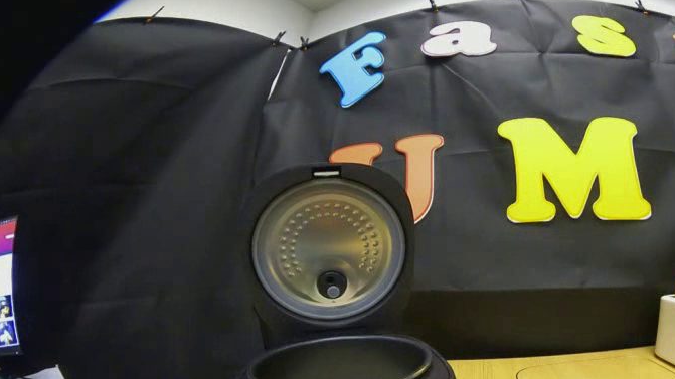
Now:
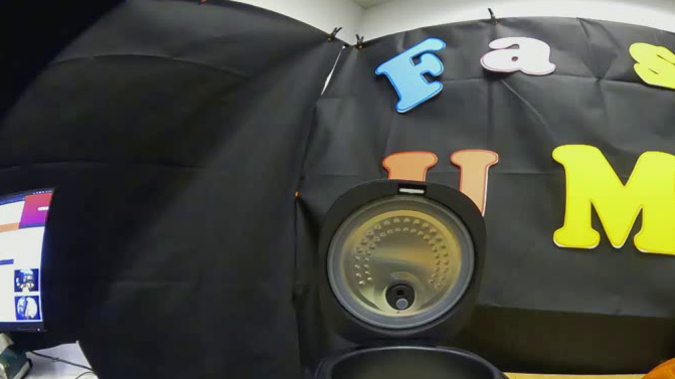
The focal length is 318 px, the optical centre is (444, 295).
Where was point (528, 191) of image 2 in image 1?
[477, 170]
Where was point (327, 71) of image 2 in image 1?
[272, 76]
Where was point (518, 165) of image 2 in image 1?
[464, 145]
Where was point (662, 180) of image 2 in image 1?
[616, 145]
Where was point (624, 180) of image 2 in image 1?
[575, 148]
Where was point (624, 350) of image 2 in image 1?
[596, 325]
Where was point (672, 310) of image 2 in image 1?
[643, 277]
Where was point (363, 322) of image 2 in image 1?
[297, 314]
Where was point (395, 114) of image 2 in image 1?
[340, 109]
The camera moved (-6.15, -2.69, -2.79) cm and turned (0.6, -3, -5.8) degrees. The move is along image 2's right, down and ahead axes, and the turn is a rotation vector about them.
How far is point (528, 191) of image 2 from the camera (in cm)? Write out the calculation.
In image 1: (477, 170)
Lens distortion: too large to triangulate
Estimated depth ≈ 71.2 cm
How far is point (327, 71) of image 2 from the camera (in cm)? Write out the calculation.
In image 1: (272, 76)
Lens distortion: too large to triangulate
Estimated depth ≈ 84.7 cm
